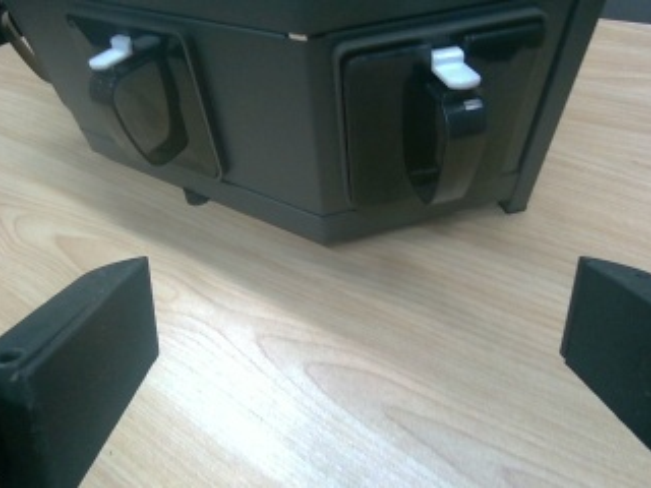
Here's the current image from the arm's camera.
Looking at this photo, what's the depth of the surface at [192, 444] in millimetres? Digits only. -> 179
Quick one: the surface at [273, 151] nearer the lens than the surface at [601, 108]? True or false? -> True.
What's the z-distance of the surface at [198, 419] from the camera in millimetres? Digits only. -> 186
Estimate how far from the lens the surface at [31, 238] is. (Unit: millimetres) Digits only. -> 277
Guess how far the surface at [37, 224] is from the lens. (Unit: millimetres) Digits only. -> 286
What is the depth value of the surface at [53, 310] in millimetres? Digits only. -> 71
